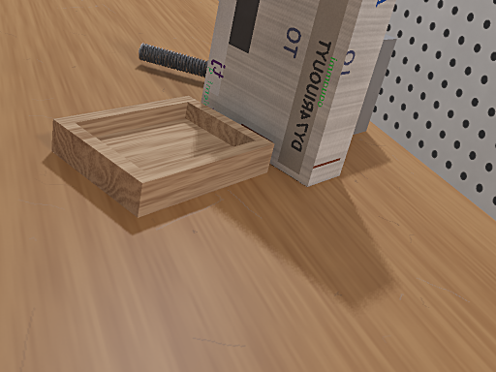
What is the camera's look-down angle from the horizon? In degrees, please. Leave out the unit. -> 28
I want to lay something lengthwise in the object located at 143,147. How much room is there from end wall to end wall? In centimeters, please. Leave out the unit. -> 6.9
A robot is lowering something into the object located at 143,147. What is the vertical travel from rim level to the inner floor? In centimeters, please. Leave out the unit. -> 1.0
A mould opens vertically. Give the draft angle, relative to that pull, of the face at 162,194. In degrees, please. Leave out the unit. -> 0
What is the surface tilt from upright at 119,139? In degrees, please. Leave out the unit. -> 90
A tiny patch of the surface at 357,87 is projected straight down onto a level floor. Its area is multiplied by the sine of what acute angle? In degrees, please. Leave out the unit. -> 0
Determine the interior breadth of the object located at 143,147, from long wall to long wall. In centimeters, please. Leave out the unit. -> 5.0
